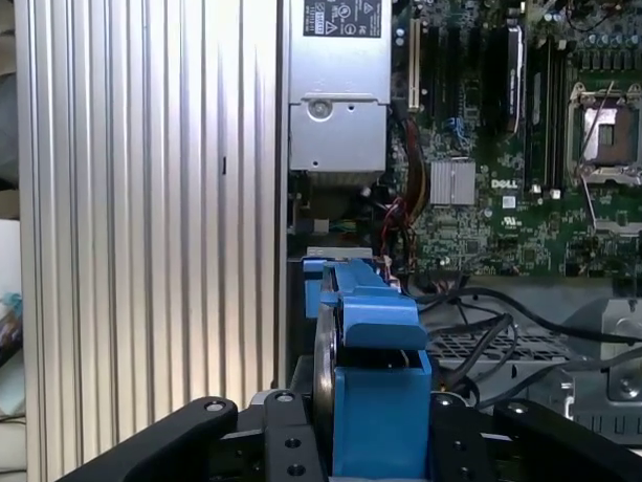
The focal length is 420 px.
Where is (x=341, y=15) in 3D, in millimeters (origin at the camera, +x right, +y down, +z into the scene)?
(14, -146, 269)

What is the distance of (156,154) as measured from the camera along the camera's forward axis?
0.43 meters

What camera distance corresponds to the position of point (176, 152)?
1.405 ft

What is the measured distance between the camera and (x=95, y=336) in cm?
43.0

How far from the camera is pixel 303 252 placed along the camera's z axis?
0.30m

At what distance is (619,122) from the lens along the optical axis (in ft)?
1.36

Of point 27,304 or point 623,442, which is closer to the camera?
point 623,442

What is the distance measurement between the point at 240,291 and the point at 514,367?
0.27 metres

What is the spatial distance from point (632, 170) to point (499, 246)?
15.3 centimetres

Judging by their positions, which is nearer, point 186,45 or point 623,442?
point 623,442

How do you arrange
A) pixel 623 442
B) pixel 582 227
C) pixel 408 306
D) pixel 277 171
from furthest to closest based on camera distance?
pixel 582 227
pixel 623 442
pixel 277 171
pixel 408 306

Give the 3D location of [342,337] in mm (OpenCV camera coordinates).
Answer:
(6, 24, 104)

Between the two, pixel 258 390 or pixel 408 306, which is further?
pixel 258 390

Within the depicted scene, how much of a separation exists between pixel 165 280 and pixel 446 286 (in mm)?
288

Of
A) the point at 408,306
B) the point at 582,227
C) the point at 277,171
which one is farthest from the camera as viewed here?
the point at 582,227

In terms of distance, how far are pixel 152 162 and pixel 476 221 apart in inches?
13.24

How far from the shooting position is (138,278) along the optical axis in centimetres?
42.7

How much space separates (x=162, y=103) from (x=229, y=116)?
0.232ft

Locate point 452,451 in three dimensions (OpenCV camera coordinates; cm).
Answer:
(2.8, 4.5, 8.7)

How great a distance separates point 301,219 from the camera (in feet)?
0.99

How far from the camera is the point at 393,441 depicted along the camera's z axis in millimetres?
96

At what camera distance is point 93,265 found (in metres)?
0.43

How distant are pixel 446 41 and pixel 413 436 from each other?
1.347ft
